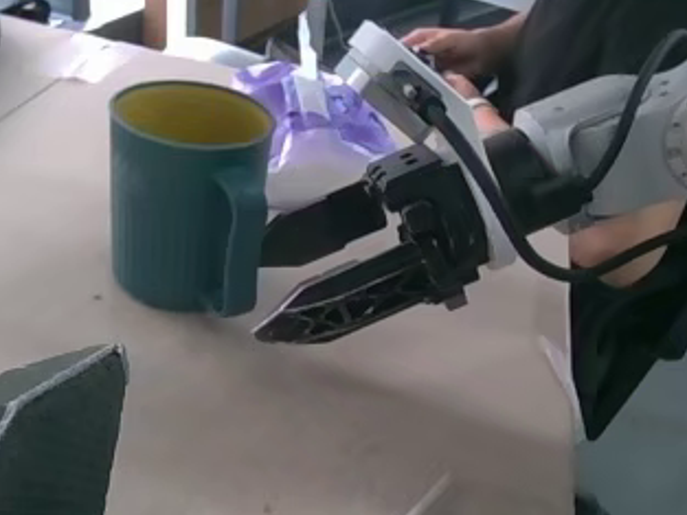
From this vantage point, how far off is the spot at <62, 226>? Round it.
48cm or so.
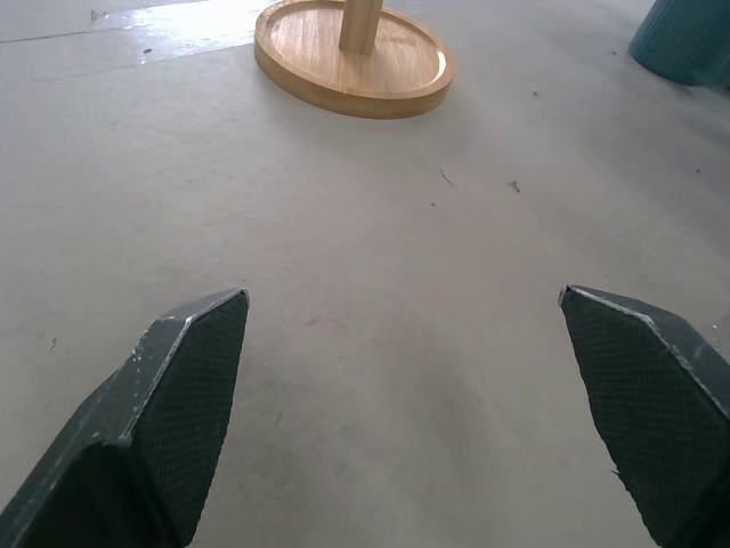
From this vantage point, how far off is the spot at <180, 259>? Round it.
16cm or so.
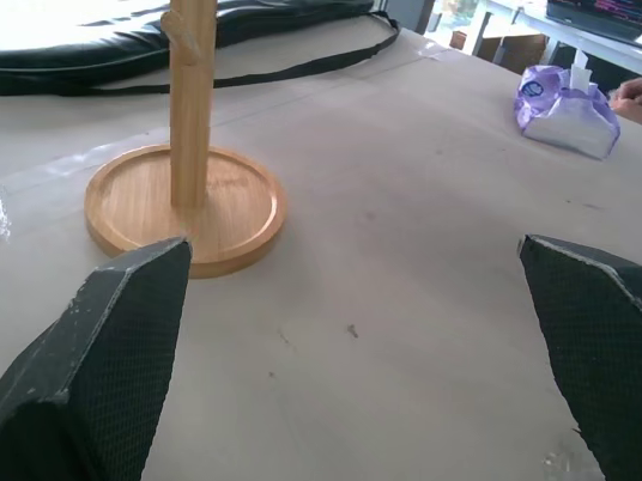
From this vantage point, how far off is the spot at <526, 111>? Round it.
50cm or so.
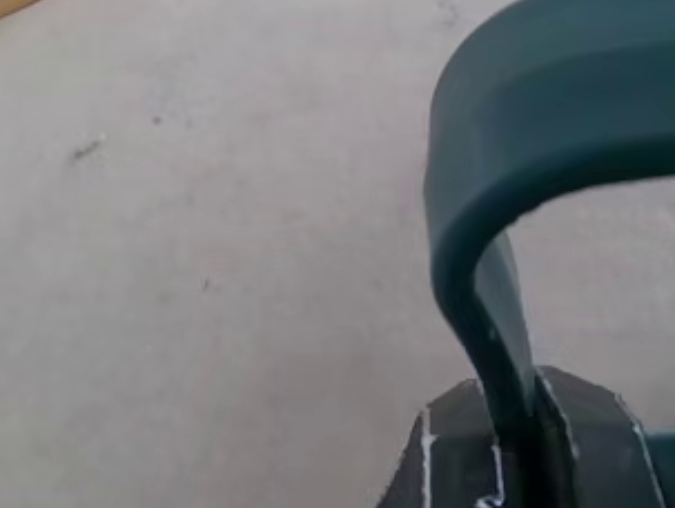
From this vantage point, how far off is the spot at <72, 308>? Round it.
17cm or so.
